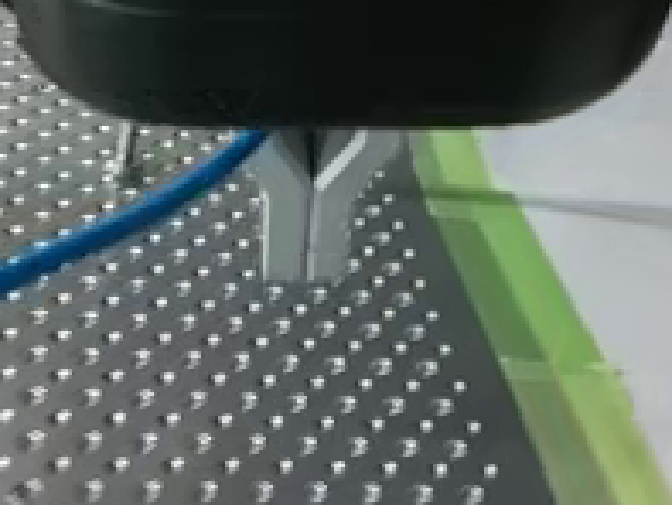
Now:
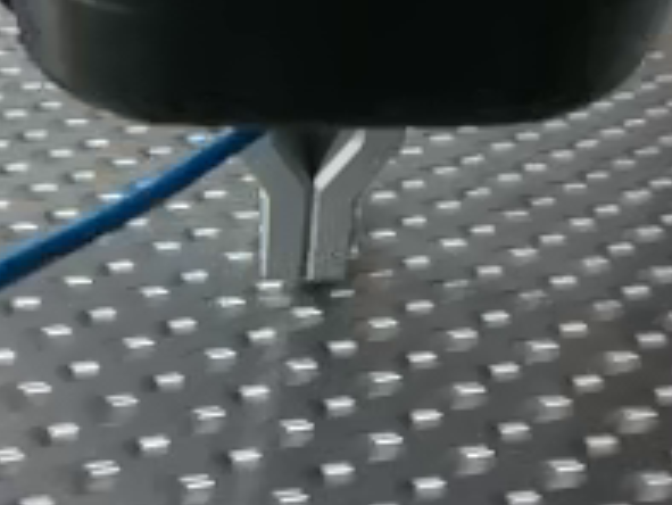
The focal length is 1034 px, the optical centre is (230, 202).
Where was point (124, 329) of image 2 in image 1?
[28, 209]
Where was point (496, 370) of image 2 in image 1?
[229, 218]
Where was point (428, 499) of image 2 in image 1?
[198, 281]
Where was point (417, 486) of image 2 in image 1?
[193, 276]
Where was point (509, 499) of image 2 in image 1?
[237, 278]
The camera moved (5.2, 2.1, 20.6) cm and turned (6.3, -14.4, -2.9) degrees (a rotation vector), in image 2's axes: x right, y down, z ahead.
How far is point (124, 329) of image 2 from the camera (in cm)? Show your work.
Match in image 1: (28, 209)
Lens distortion: small
Without the rotation = (28, 209) rotated by (-6.3, 14.4, 2.9) degrees = (287, 319)
Disparity in x = 287 - 124 = 163 px
Pixels from centre = 287 - 230 = 57 px
Depth = (focal length × move right - pixels from centre × move ahead) / disparity = (1034 × 5.2 - 57 × 20.6) / 163 = (5376.8 - 1174.2) / 163 = 4202.6 / 163 = 25.8 cm
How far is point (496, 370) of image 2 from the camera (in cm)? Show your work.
Match in image 1: (229, 218)
Lens distortion: small
Without the rotation = (229, 218) rotated by (-6.3, 14.4, 2.9) degrees = (492, 342)
Disparity in y = 342 - 370 = -28 px
Pixels from centre = 342 - 202 = 140 px
Depth = (focal length × move down - pixels from centre × move ahead) / disparity = (1034 × 2.1 - 140 × 20.6) / (-28) = (2171.4 - 2884) / (-28) = -712.6 / (-28) = 25.4 cm
